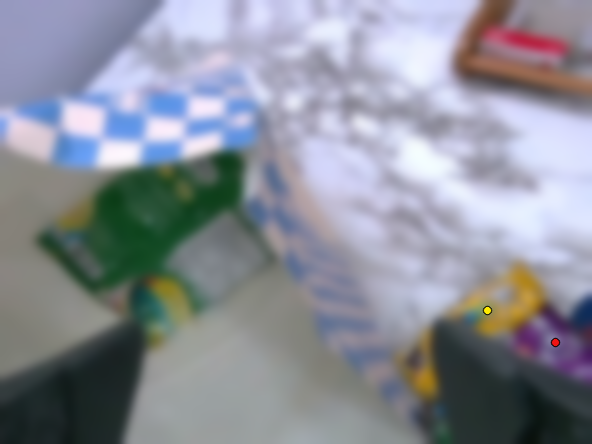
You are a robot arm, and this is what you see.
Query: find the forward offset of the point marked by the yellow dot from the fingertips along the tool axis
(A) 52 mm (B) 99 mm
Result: (B)
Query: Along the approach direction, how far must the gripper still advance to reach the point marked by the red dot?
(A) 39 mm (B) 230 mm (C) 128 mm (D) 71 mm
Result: (D)
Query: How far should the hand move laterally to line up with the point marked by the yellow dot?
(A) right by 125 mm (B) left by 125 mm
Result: (A)
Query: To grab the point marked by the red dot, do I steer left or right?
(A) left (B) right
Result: (B)
